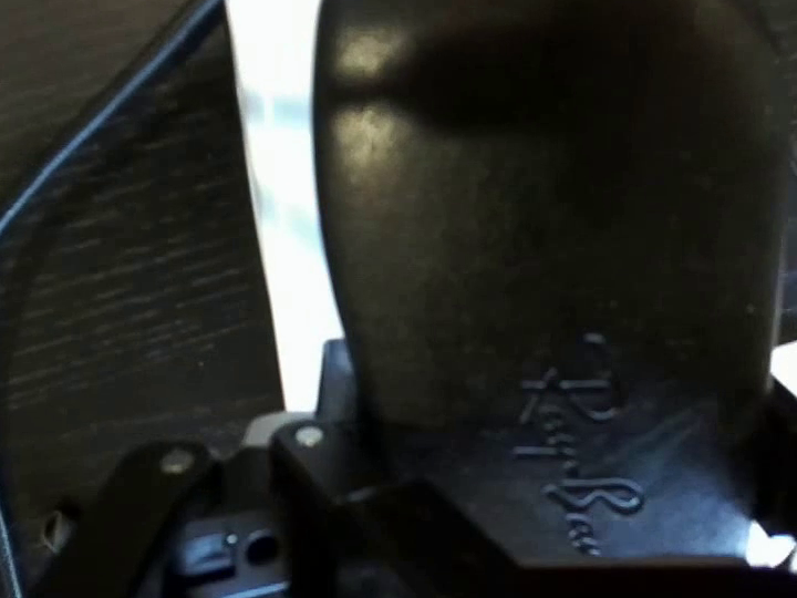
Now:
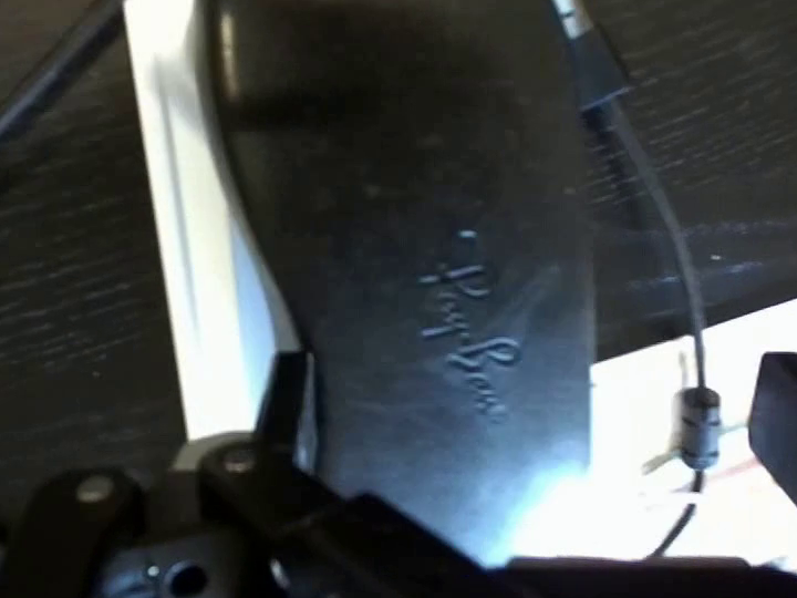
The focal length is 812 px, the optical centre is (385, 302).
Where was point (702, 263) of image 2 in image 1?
out of view
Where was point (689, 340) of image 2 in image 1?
out of view
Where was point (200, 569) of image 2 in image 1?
on the gripper
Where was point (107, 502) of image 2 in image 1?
on the gripper
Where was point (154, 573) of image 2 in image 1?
on the gripper
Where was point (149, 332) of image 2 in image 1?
[256, 321]
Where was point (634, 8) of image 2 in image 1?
out of view
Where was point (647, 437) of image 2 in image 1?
hidden
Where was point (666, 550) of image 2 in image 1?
[783, 562]
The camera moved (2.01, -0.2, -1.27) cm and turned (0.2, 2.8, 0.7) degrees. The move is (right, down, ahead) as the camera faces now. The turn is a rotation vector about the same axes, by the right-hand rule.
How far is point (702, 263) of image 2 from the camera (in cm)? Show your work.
Same point in image 1: out of view, so can't triangulate
Depth ≈ 25.1 cm
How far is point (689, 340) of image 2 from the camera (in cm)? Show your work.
Same point in image 1: out of view, so can't triangulate
Depth ≈ 25.8 cm
